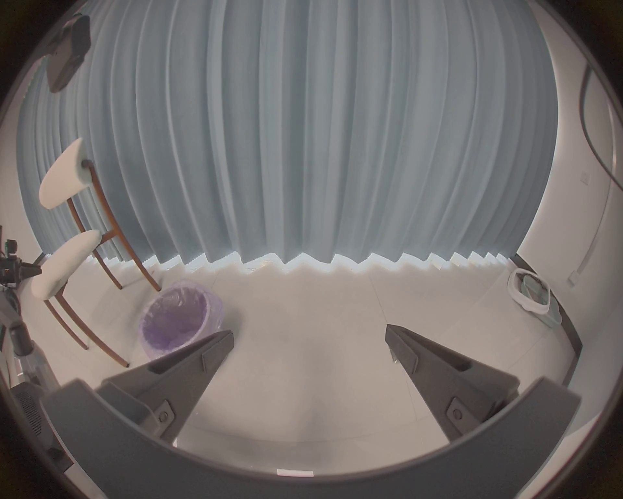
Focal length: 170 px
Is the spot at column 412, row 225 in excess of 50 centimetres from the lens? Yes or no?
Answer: Yes
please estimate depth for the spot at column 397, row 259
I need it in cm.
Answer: It's 90.2 centimetres away.
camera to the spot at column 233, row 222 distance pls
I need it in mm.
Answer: I'd estimate 712 millimetres.
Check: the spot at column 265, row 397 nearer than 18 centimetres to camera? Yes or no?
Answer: No
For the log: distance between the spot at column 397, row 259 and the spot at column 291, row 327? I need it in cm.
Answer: It's about 68.6 centimetres.
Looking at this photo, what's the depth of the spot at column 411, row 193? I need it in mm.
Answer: About 705 millimetres from the camera.
